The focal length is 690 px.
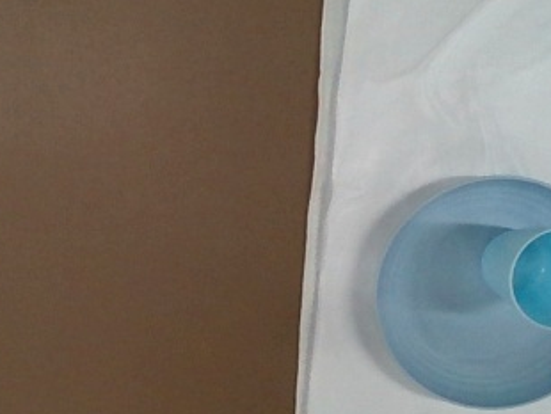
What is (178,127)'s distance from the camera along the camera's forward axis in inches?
23.28

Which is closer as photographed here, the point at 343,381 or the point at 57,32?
the point at 57,32

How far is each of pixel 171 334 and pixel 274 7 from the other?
0.296 m

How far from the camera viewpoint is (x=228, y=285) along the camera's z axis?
0.607 m

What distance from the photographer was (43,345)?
1.978ft

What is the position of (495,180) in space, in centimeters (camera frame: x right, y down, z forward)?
(18.0, -2.2, 60.6)

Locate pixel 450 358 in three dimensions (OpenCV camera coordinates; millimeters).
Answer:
(149, 131, 615)

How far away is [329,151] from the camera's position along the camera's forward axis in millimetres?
600

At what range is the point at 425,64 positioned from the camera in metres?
0.596

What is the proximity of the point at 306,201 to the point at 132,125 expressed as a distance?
0.538ft

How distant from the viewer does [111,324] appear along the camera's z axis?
1.983 ft

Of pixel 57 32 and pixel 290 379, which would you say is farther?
pixel 290 379

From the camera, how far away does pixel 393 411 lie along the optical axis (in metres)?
0.625

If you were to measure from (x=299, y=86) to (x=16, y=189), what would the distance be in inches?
10.32

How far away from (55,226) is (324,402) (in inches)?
11.28

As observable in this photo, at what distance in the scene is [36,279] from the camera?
597 mm

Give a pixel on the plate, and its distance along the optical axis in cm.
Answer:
(436,320), 61.4 cm
